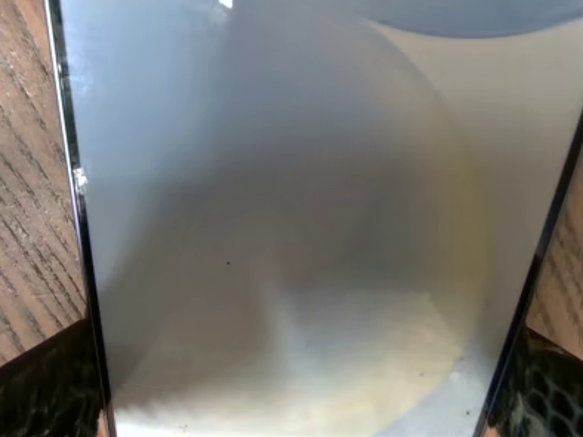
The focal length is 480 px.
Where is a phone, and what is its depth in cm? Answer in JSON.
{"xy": [333, 67], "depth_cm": 7.0}
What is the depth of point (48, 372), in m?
0.07
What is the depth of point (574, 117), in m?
0.07
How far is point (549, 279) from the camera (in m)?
0.09
